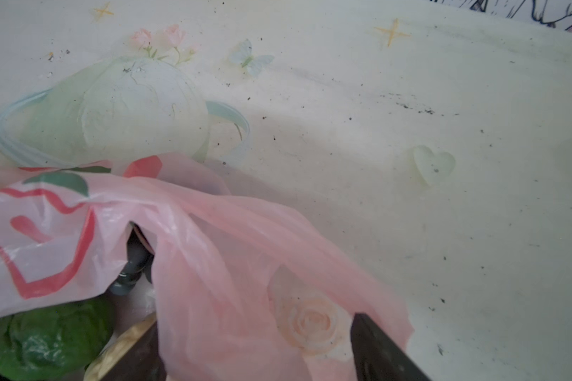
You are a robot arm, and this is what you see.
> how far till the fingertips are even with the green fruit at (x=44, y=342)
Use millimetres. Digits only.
28
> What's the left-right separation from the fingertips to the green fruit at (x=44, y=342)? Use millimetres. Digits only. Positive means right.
-128
